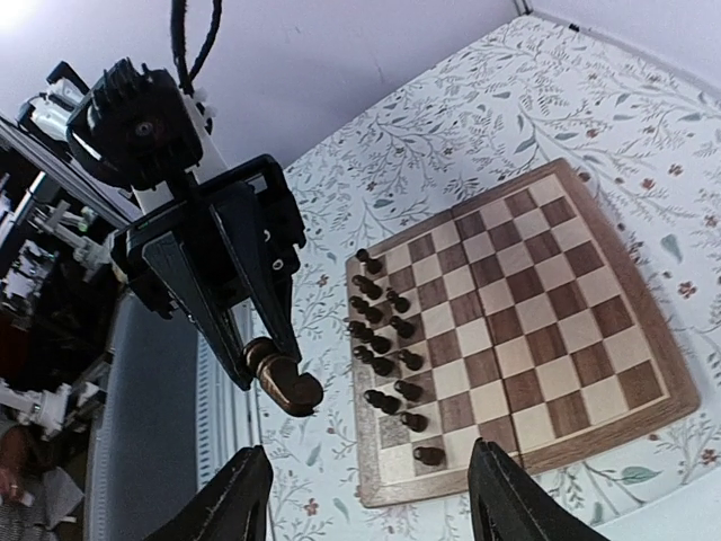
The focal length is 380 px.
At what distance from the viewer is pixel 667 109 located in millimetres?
338

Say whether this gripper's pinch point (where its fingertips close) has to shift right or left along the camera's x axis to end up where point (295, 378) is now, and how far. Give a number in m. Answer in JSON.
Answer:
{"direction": "left", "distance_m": 0.025}

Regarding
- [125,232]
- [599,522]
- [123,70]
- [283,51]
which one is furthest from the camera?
[283,51]

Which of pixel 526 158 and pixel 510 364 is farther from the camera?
pixel 526 158

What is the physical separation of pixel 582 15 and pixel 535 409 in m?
0.653

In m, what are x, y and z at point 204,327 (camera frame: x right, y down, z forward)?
(-0.065, 0.024, 0.147)

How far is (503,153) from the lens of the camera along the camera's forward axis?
1.492 feet

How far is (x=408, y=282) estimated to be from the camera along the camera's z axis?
0.398 m

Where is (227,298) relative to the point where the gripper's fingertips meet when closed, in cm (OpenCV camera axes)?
(-6.2, -3.9, 7.2)

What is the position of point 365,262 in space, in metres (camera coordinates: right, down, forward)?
(0.004, -0.007, 0.434)

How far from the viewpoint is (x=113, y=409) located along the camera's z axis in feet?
2.229

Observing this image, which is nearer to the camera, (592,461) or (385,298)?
(592,461)

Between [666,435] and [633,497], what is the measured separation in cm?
5.3

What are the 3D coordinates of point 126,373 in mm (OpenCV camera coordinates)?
(-519, 232, 716)

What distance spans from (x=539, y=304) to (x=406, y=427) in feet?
0.512

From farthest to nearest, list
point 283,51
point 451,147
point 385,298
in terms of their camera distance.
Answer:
point 283,51
point 451,147
point 385,298

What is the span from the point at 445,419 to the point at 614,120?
0.399m

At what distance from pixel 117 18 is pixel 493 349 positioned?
794 millimetres

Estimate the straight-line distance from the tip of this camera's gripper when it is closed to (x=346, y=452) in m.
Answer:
0.295

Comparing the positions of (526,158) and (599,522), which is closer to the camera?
(599,522)

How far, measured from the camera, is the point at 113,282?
1.115m

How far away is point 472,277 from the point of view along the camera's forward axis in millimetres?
356

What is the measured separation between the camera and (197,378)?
1.827 feet

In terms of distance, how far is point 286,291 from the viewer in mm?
203

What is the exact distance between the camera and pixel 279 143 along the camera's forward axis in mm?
787

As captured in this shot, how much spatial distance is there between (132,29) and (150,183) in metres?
0.649

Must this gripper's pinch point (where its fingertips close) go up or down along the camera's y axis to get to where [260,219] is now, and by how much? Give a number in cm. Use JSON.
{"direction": "up", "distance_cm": 7.5}
